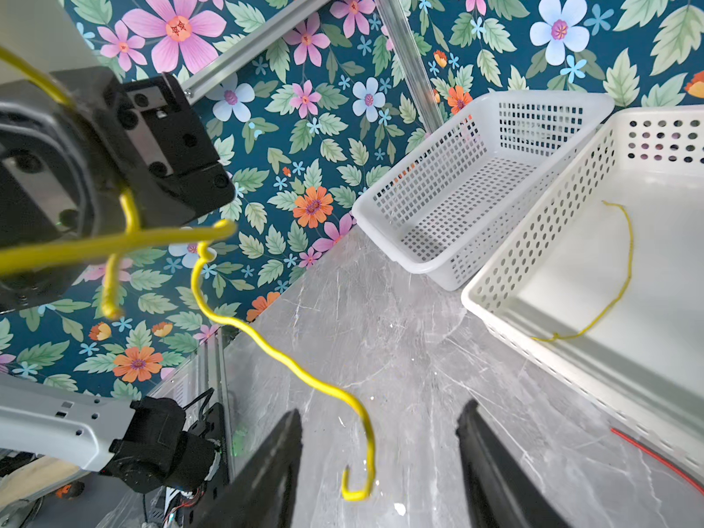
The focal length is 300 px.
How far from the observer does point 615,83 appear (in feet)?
1.225

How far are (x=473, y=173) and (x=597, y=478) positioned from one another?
1.617 feet

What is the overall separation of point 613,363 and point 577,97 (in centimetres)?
33.8

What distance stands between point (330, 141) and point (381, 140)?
0.140 metres

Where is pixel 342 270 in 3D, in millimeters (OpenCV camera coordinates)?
(-16, 12, 635)

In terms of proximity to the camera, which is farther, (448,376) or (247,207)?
(247,207)

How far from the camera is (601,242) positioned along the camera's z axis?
0.356m

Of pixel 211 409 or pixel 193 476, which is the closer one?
pixel 193 476

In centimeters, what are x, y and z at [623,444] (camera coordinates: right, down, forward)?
(23.7, 14.7, 24.4)

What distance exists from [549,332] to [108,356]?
844 mm

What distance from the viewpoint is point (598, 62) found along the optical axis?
37.6 centimetres

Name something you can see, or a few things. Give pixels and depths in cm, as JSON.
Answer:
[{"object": "white basket", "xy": [531, 255], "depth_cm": 36.3}]

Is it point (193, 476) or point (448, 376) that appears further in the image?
point (193, 476)

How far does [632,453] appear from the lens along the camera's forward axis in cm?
23.8

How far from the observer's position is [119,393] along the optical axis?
729 millimetres

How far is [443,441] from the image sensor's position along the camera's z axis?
32.7cm

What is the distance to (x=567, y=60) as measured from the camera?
40.5 centimetres

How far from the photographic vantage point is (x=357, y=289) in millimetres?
570
